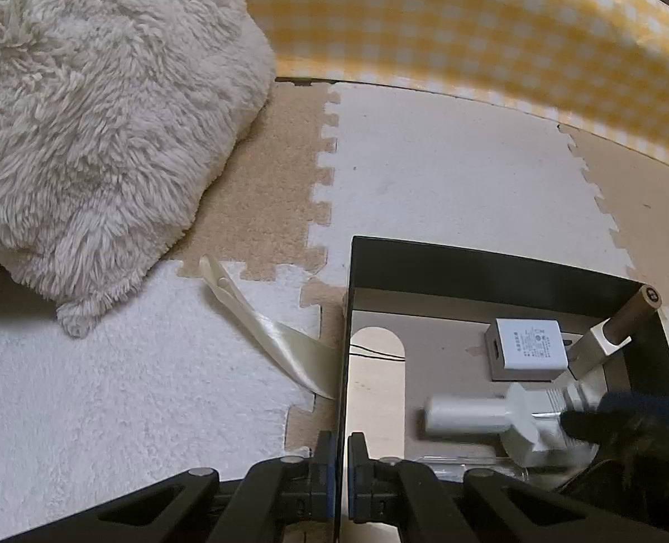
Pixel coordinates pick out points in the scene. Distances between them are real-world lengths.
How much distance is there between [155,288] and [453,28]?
389mm

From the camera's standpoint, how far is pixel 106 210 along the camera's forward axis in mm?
224

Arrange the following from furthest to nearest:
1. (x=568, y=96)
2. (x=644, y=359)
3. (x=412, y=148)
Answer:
1. (x=568, y=96)
2. (x=412, y=148)
3. (x=644, y=359)

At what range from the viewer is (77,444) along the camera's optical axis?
0.645 ft

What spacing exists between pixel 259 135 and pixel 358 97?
12.8cm

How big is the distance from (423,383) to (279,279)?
116 millimetres

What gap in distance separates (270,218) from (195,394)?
0.474ft

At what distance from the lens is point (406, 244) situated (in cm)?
21.4

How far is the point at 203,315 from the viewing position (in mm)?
255

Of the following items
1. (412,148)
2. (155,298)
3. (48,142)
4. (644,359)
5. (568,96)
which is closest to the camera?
(48,142)

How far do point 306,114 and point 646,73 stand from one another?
40.6 centimetres

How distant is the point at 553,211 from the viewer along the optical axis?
34.5 cm

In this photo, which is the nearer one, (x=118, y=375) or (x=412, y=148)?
(x=118, y=375)

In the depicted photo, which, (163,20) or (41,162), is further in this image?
(163,20)

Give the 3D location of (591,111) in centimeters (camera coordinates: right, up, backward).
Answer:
(32.7, 22.4, -43.9)

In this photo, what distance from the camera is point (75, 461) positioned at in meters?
0.190

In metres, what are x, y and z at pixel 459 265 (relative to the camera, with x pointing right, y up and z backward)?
(0.069, 0.004, -0.224)

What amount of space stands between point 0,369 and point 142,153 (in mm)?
182

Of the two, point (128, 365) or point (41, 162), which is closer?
point (41, 162)

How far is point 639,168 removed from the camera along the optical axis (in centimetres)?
42.6

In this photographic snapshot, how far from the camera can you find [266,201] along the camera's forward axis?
0.323m

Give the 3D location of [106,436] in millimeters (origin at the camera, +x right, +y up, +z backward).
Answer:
(-135, -91, -202)

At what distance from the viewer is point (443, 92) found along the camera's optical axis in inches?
18.00
